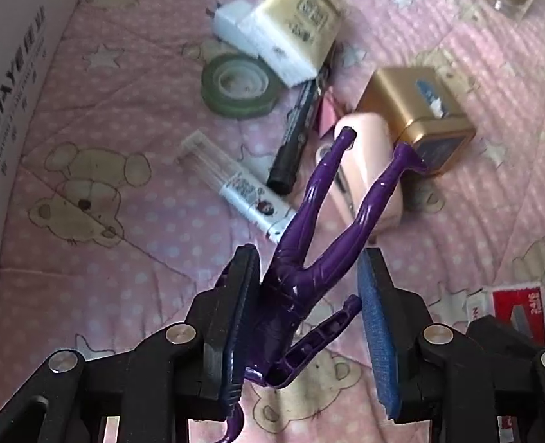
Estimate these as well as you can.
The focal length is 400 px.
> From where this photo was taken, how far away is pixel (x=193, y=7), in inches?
10.4
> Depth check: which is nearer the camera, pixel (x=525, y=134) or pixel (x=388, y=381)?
pixel (x=388, y=381)
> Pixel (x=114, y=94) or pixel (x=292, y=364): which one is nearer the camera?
pixel (x=292, y=364)
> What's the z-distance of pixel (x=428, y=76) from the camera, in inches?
8.0
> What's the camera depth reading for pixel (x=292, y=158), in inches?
8.0
